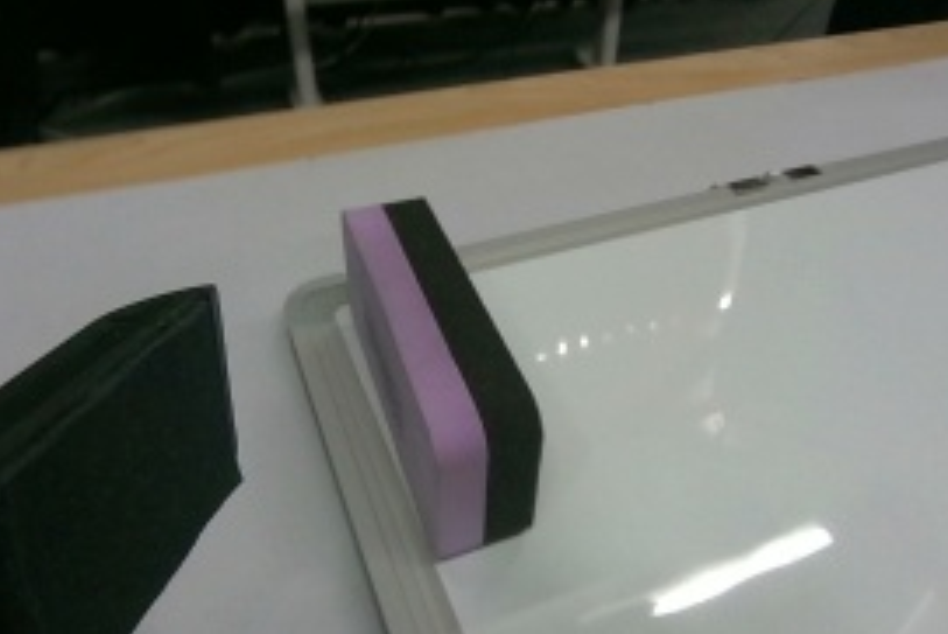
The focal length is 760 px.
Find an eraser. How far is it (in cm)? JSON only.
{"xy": [446, 376], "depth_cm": 18.8}
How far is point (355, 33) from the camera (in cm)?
208.0
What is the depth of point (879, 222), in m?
0.343
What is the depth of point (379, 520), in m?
0.211
